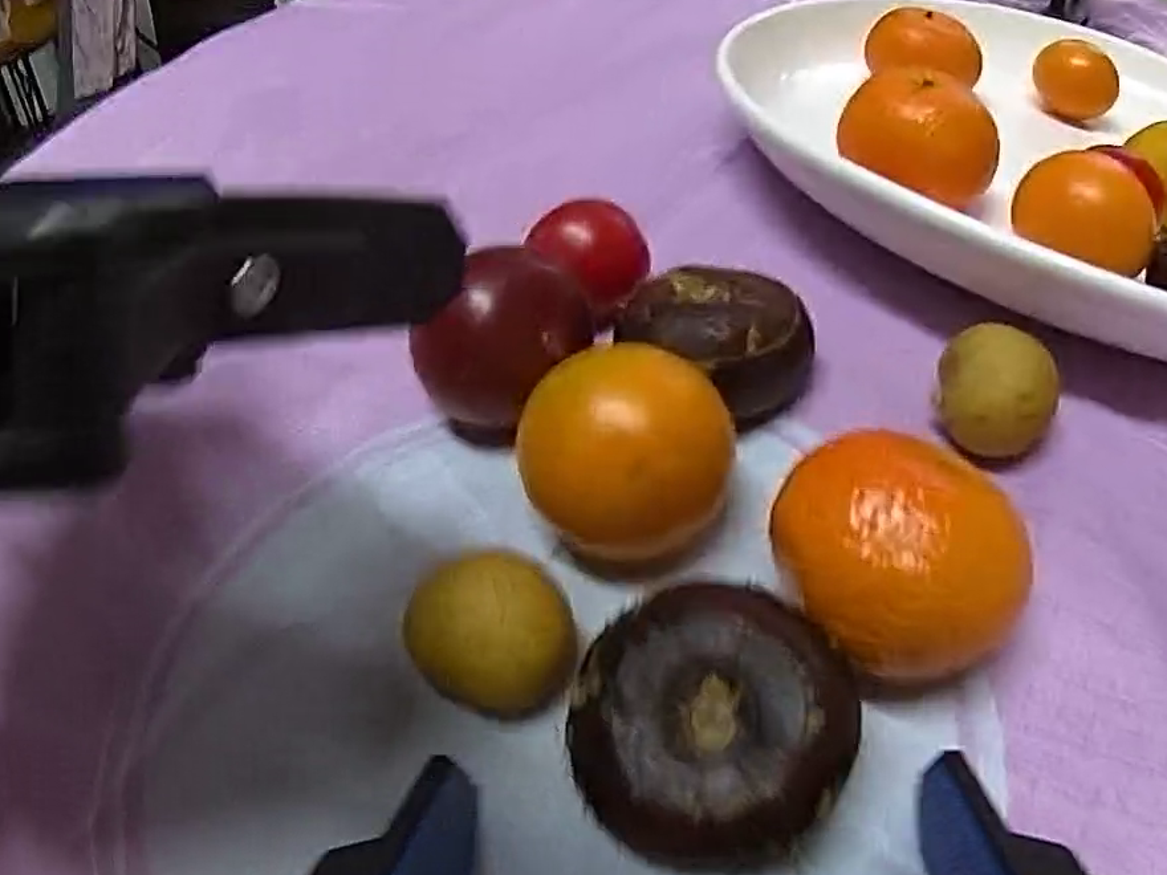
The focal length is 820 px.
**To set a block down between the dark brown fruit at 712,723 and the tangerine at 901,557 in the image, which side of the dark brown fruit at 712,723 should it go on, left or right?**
right

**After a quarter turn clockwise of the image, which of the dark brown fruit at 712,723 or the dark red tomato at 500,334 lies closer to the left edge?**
the dark brown fruit

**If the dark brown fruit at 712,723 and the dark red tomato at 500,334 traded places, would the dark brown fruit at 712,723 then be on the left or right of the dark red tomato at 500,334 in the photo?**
left

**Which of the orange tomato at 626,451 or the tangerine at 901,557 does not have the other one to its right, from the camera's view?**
the tangerine

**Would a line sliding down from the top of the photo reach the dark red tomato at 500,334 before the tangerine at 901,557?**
yes

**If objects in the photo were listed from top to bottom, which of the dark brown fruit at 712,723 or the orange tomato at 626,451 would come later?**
the dark brown fruit

